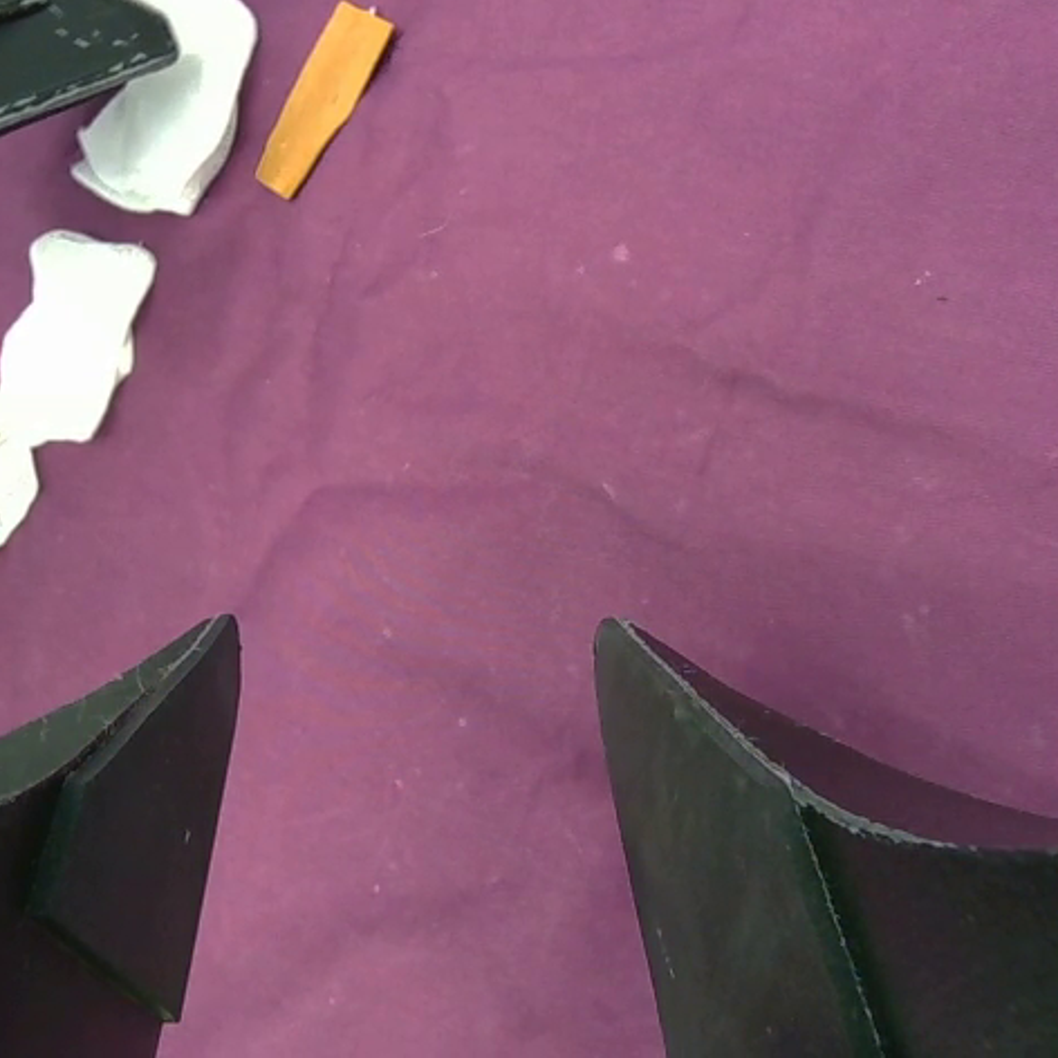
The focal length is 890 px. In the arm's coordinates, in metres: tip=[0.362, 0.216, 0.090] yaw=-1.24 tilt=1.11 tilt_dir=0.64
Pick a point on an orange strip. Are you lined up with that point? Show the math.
Orange strip: pixel (348, 50)
Spot straight below the gripper: (578, 646)
Error right in the image ≈ -0.060 m
Error up in the image ≈ 0.173 m
Image right, in the arm's axes = (cos(yaw), sin(yaw)) = (cos(-1.24), sin(-1.24)) = (0.325, -0.946)
Image up, in the arm's axes = (-sin(yaw), cos(yaw)) = (0.946, 0.325)
Move = error right · image right + error up · image up = -0.060 · (0.325, -0.946) + 0.173 · (0.946, 0.325) = (0.144, 0.113) m
Goal = tip + move = (0.362, 0.216) + (0.144, 0.113) = (0.506, 0.329) m
Length of the move = √(0.144² + 0.113²) = 0.183 m
Lined up (within 0.02 m)? 0.183 ≥ 0.02, so no
